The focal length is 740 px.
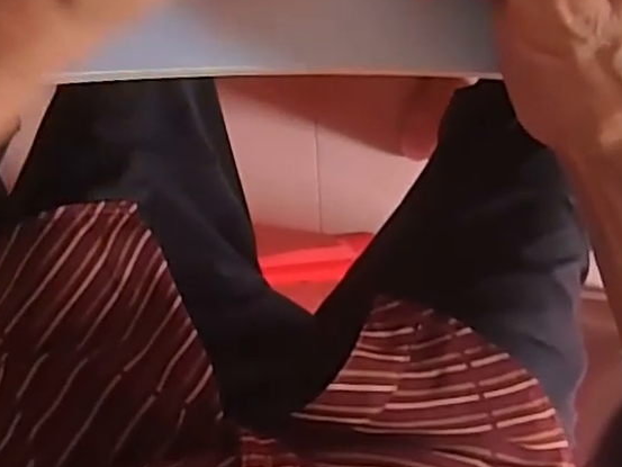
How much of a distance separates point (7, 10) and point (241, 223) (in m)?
0.327

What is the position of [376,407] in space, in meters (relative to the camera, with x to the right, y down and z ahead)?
(0.035, 0.094, 0.422)

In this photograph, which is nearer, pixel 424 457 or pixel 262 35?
pixel 262 35

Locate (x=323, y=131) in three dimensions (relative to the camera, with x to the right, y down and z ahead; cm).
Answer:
(1.6, -14.0, 99.7)

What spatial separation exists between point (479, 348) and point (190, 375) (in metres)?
0.171

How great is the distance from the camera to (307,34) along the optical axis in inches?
10.66

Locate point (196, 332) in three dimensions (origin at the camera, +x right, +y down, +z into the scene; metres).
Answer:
(-0.065, 0.055, 0.425)

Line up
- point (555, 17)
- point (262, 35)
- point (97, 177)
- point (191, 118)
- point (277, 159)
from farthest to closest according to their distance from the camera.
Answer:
point (277, 159), point (191, 118), point (97, 177), point (262, 35), point (555, 17)

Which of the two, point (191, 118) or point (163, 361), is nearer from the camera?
point (163, 361)

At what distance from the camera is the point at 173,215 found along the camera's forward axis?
0.480 meters

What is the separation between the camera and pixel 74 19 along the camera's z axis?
0.194 m

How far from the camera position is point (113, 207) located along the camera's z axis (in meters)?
0.454

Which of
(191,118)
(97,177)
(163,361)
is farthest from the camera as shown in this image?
(191,118)

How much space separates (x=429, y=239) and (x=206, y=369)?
175mm

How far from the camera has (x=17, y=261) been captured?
0.436m

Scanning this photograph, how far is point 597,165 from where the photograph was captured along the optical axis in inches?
10.07

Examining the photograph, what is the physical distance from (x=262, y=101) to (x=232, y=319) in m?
0.608

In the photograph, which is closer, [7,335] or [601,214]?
[601,214]

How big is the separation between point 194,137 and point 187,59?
0.262m

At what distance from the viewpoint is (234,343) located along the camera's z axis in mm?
435

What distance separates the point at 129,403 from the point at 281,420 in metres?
0.082

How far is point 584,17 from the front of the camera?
0.715 ft

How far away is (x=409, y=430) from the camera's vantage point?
429mm
